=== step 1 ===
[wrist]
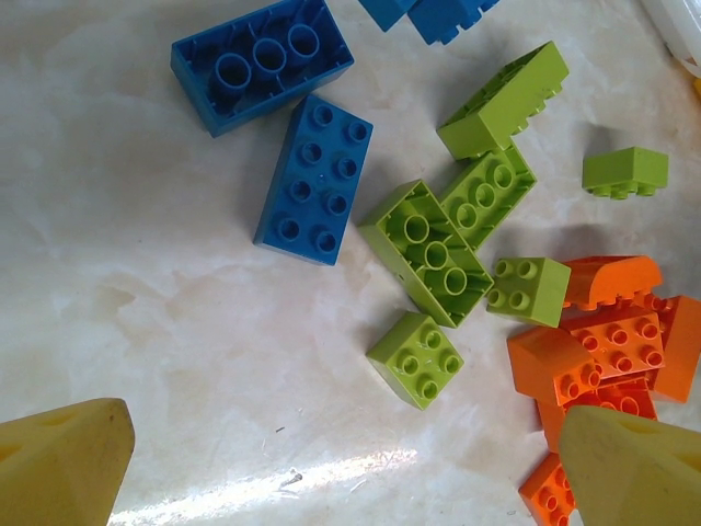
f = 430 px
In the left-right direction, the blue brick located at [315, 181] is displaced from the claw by 13 mm left.
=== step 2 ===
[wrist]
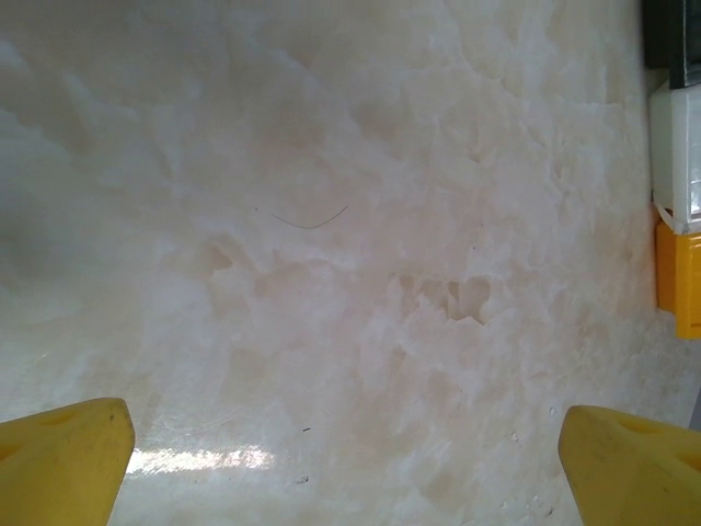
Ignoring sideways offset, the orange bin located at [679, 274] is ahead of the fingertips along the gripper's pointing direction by 270 mm.
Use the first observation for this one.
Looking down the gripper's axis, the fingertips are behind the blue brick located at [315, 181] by 103 mm.
